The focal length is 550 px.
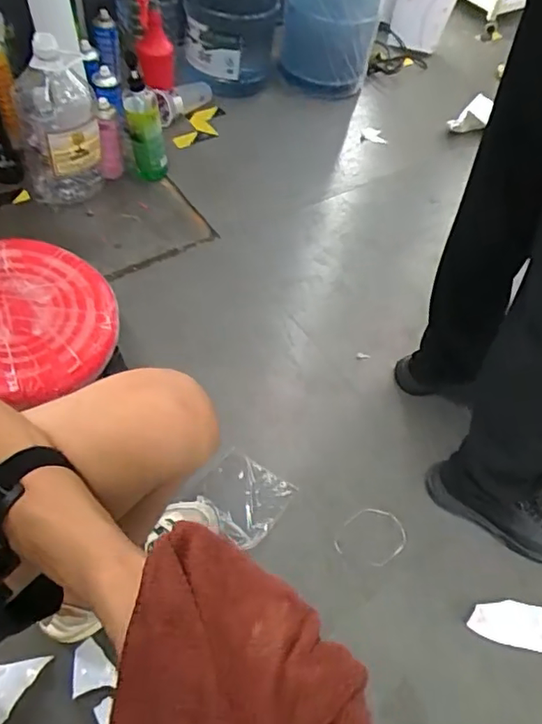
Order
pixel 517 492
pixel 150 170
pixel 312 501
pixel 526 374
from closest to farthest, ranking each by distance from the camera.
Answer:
pixel 526 374 → pixel 517 492 → pixel 312 501 → pixel 150 170

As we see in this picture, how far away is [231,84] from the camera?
60.79 inches

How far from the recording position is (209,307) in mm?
1124

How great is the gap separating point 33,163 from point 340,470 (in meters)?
0.932

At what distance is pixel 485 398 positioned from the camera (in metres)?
0.795

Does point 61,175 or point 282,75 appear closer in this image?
point 61,175

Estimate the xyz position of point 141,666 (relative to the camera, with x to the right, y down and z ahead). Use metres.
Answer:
(-0.061, 0.143, 0.259)

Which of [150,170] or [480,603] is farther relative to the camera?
[150,170]

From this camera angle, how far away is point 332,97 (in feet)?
5.287

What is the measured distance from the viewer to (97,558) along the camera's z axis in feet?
1.031

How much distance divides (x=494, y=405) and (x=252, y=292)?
554 millimetres

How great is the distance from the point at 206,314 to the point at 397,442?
448mm

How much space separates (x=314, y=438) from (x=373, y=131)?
39.25 inches

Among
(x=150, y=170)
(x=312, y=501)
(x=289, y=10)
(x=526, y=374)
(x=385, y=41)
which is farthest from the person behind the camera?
(x=385, y=41)

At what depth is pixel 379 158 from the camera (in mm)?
1497

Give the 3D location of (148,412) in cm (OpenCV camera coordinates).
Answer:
(-9.6, 4.0, 43.3)

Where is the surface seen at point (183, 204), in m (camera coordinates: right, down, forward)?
(-0.207, -0.372, 1.321)

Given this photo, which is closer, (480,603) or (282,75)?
(480,603)

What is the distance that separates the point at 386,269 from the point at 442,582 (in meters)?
0.663

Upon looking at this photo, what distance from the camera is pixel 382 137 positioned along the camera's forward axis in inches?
61.37

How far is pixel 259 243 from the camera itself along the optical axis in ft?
4.106

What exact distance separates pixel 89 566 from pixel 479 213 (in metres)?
0.795

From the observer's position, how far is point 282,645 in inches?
9.75
